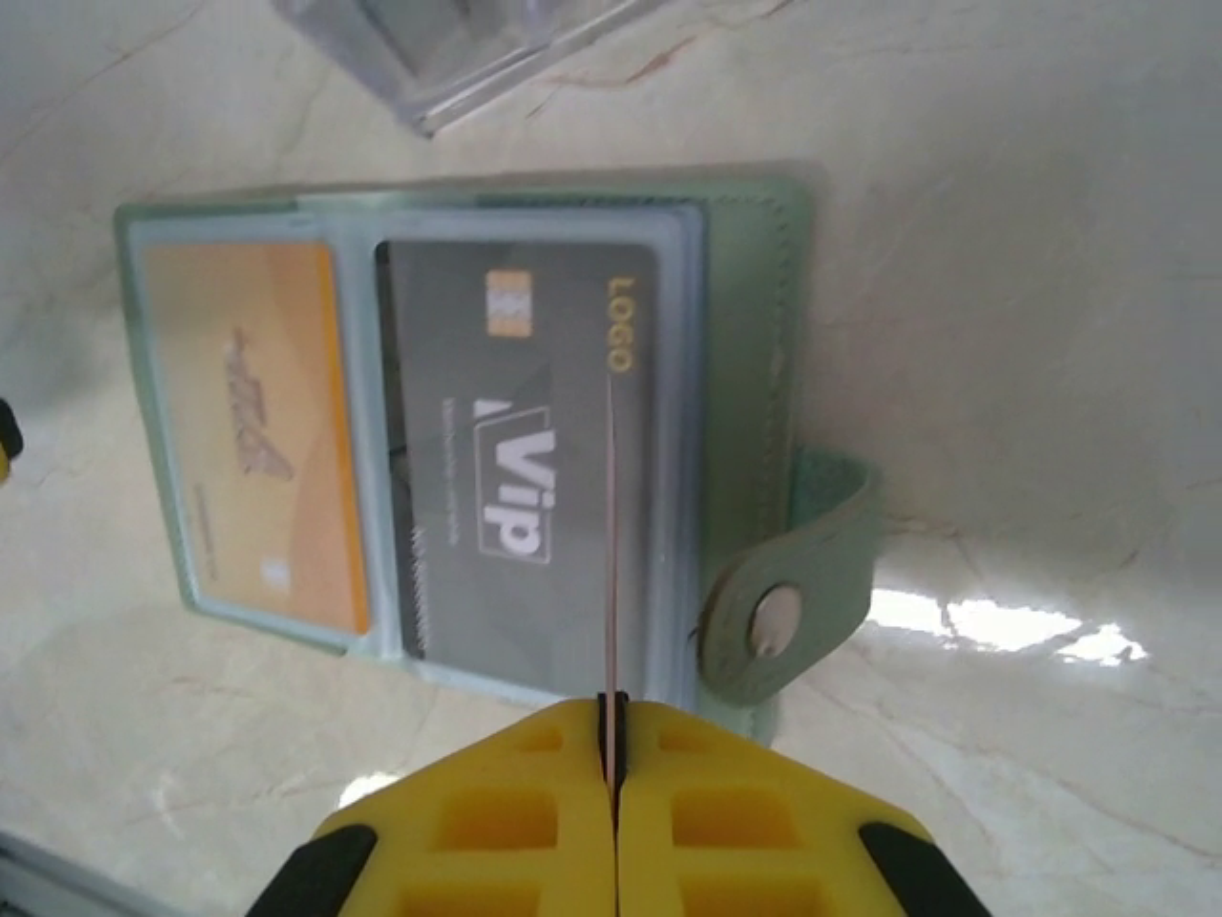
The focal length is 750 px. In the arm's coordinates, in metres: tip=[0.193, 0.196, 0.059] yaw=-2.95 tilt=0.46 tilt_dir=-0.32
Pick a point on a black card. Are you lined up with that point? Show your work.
Black card: at (497, 478)
Spot straight below the gripper: (712, 605)
Offset right in the picture ≈ -0.041 m
Offset up in the picture ≈ 0.020 m
Picture right, in the arm's axes = (cos(yaw), sin(yaw)) = (cos(-2.95), sin(-2.95)) = (-0.982, -0.190)
Picture up, in the arm's axes = (-sin(yaw), cos(yaw)) = (0.190, -0.982)
Move = offset right × picture right + offset up × picture up = -0.041 × (-0.982, -0.190) + 0.020 × (0.190, -0.982) = (0.044, -0.012) m
Goal = tip + move = (0.193, 0.196) + (0.044, -0.012) = (0.237, 0.184) m
Distance to move = √(0.044² + (-0.012)²) = 0.046 m
Lined up (within 0.02 m)? 0.046 ≥ 0.02, so no
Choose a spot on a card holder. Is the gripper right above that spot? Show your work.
Card holder: at (755, 325)
Spot straight below the gripper: (712, 605)
Offset right in the picture ≈ 0.005 m
Offset up in the picture ≈ 0.048 m
Picture right, in the arm's axes = (cos(yaw), sin(yaw)) = (cos(-2.95), sin(-2.95)) = (-0.982, -0.190)
Picture up, in the arm's axes = (-sin(yaw), cos(yaw)) = (0.190, -0.982)
Move = offset right × picture right + offset up × picture up = 0.005 × (-0.982, -0.190) + 0.048 × (0.190, -0.982) = (0.004, -0.048) m
Goal = tip + move = (0.193, 0.196) + (0.004, -0.048) = (0.197, 0.148) m
Distance to move = √(0.004² + (-0.048)²) = 0.048 m
Lined up (within 0.02 m)? 0.048 ≥ 0.02, so no
